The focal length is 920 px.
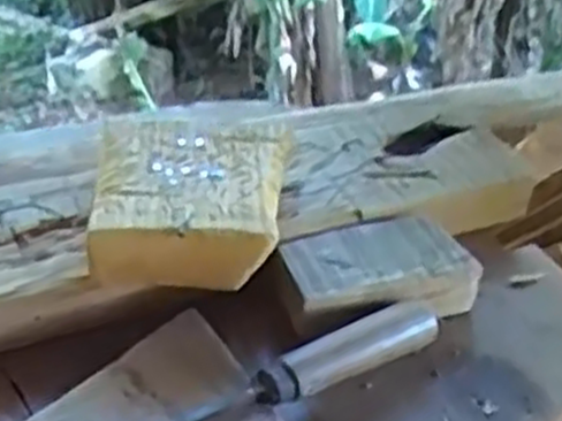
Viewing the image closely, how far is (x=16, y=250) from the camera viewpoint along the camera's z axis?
542 mm

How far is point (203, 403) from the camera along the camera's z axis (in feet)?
1.50

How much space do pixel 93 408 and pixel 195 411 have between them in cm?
5.1

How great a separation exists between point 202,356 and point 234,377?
24 mm

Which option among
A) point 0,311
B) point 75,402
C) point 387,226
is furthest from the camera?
point 387,226

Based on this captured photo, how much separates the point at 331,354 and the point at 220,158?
140 millimetres

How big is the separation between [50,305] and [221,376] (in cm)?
10.9

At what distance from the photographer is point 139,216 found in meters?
0.50

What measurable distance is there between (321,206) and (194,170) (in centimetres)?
9.5

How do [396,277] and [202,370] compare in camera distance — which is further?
[396,277]

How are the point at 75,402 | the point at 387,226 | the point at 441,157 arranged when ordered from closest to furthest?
the point at 75,402, the point at 387,226, the point at 441,157

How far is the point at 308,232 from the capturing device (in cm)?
57.6

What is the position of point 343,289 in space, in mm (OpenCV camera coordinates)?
(37, 46, 538)

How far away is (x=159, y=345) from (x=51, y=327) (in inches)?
2.83

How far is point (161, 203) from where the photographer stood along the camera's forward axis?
514 mm

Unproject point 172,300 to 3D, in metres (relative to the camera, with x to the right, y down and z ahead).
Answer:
(-0.064, 0.053, 0.543)

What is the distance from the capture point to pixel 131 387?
471mm

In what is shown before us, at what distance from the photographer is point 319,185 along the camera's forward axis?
2.012 ft

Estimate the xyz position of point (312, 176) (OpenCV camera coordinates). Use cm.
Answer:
(2.1, -2.3, 62.1)

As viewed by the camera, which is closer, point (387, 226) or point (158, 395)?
point (158, 395)

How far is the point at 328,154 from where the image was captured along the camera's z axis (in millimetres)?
641

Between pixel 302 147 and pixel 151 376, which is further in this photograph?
pixel 302 147

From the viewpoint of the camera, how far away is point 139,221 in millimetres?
503
